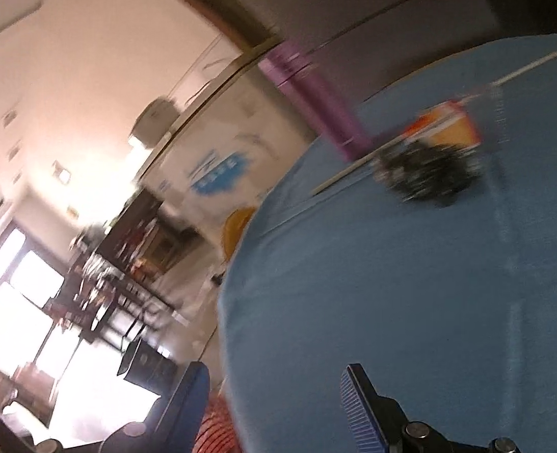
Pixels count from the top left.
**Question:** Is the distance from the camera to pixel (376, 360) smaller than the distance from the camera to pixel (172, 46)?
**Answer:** yes

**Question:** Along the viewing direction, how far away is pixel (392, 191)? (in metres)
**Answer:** 0.375 m

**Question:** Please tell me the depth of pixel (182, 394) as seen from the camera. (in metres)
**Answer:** 0.085 m

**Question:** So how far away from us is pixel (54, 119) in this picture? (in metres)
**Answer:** 2.721 m

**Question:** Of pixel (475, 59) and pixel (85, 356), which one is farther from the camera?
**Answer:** pixel (85, 356)

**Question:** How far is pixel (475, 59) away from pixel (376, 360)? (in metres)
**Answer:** 0.637 m

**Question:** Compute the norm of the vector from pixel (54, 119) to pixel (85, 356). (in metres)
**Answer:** 3.213 m

